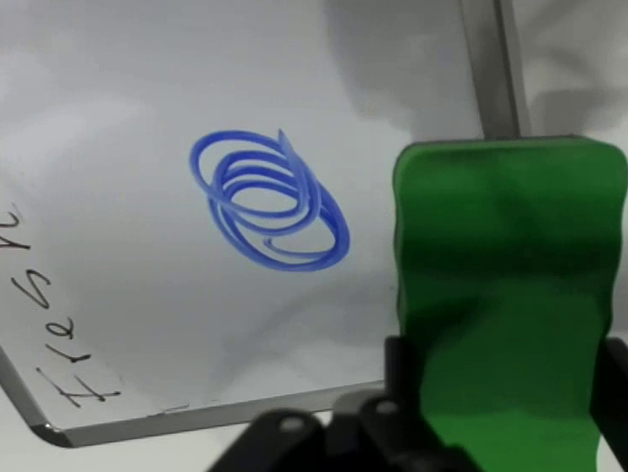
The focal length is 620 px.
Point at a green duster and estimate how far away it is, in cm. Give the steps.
Pixel: (510, 221)
Edges: (400, 327), (611, 322)
Apparent size = √((611 − 400)² + (327 − 322)²) = 211 px
Physical size ≈ 5.4 cm
Distance from the camera = focal length × physical size / apparent size = 620 × 5.4 / 211 = 15.9 cm
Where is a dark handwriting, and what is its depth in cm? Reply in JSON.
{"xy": [2, 245], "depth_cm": 28.8}
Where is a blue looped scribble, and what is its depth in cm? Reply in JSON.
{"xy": [305, 198], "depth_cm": 26.4}
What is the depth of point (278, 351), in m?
0.306
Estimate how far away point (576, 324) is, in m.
0.159
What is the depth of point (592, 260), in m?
0.154
